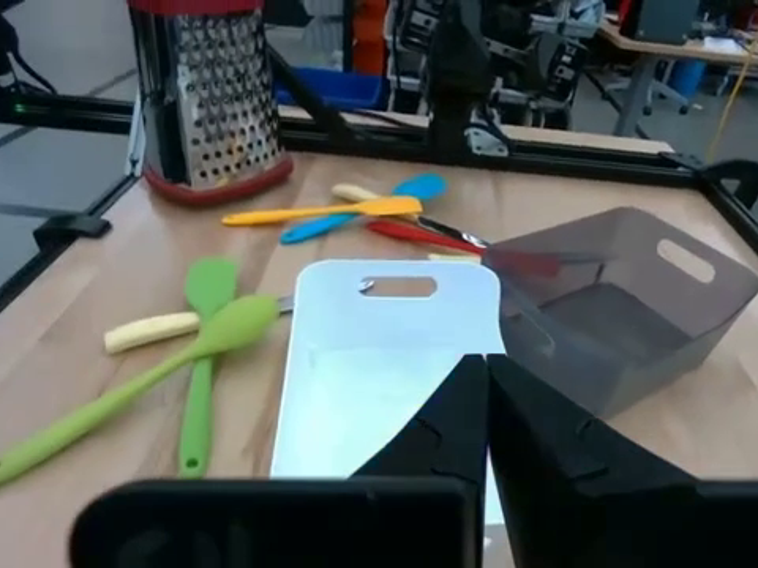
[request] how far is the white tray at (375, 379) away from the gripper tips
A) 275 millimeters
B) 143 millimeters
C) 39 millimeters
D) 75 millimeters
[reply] A
